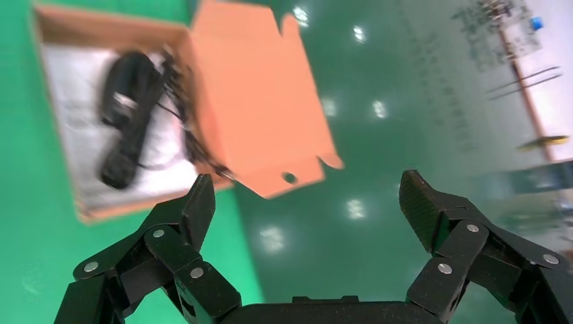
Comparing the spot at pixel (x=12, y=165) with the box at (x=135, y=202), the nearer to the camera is the spot at pixel (x=12, y=165).
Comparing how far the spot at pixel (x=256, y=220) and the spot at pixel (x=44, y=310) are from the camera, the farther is the spot at pixel (x=256, y=220).
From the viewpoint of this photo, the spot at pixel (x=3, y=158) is thirty centimetres away.
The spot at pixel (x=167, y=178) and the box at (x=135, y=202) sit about five centimetres from each other.
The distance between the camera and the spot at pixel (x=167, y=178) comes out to forty centimetres.
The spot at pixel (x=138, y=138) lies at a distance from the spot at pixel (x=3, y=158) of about thirteen centimetres.
